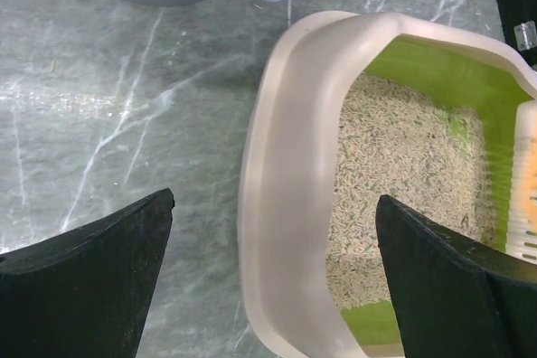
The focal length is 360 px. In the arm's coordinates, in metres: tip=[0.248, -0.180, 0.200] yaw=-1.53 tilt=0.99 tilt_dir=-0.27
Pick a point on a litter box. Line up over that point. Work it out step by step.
Litter box: at (461, 68)
Going straight down, the gripper lands at: (195, 184)
Gap right in the picture: about 0.246 m
Gap up in the picture: about 0.119 m
Picture right, in the arm's axes = (cos(yaw), sin(yaw)) = (cos(-1.53), sin(-1.53)) = (0.041, -0.999)
Picture up, in the arm's axes = (-sin(yaw), cos(yaw)) = (0.999, 0.041)
Move = gap right * picture right + gap up * picture up = 0.246 * (0.041, -0.999) + 0.119 * (0.999, 0.041) = (0.129, -0.241) m
New position = tip + move = (0.248, -0.180) + (0.129, -0.241) = (0.377, -0.421) m
Distance to move = sqrt(0.129^2 + (-0.241)^2) = 0.273 m
Lined up already (within 0.02 m)? 0.273 >= 0.02, so no
